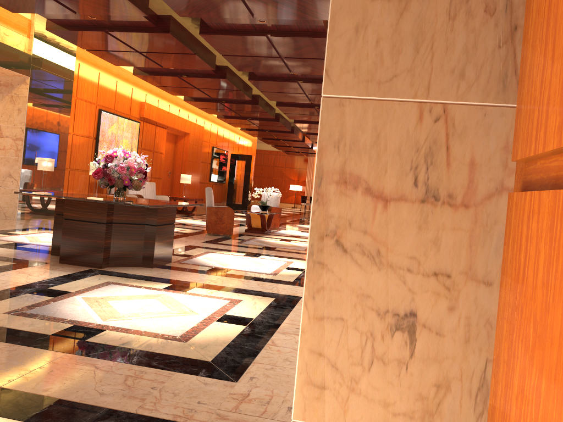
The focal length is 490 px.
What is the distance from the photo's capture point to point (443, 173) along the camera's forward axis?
85 cm

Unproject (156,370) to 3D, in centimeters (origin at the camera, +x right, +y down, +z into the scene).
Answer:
(-67, 95, 259)

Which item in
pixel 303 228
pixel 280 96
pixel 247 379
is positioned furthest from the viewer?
pixel 303 228

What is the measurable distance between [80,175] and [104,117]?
1618 mm

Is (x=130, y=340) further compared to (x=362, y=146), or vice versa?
(x=130, y=340)

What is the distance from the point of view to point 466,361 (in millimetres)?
835

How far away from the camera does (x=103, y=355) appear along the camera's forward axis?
9.01 ft

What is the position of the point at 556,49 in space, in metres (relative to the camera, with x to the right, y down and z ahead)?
(0.35, -0.18, 0.62)

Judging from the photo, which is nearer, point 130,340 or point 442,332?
point 442,332

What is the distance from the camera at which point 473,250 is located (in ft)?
2.74

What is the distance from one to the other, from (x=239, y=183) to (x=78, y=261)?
1887 centimetres

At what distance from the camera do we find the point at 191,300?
166 inches

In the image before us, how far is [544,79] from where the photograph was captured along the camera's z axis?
652mm

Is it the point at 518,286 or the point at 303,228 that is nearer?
the point at 518,286

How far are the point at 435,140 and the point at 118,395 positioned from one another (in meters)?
2.03

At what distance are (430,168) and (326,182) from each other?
0.18 metres

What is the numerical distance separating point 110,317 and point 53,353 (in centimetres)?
79

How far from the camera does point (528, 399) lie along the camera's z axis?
603 mm

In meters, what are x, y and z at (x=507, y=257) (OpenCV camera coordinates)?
(0.35, 0.10, 0.75)

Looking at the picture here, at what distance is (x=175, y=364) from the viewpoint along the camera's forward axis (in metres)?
2.71

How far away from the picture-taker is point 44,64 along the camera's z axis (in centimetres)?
962

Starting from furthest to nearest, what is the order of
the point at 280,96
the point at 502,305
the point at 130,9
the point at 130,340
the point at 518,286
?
1. the point at 280,96
2. the point at 130,9
3. the point at 130,340
4. the point at 502,305
5. the point at 518,286

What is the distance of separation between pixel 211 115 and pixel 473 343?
62.9 feet
